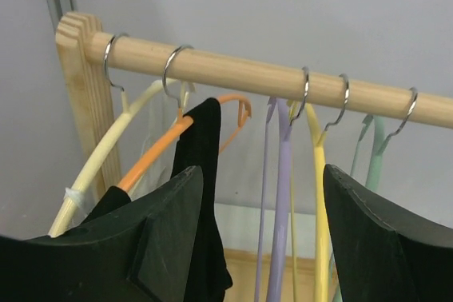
Question: How big is the gap between the gripper tips and the black garment at (210, 279)?
1: 21.7 centimetres
2: 38.1 centimetres
Answer: 2

Question: L/R offset to the hook at (116, 37) from the tips?
1: left: 12.0 centimetres
2: right: 12.0 centimetres
Answer: 1

Question: Robot, how far forward along the gripper's pointing direction is the hook at (116, 37) from your fingertips?
1: 9.8 centimetres
2: 14.0 centimetres
Answer: 2

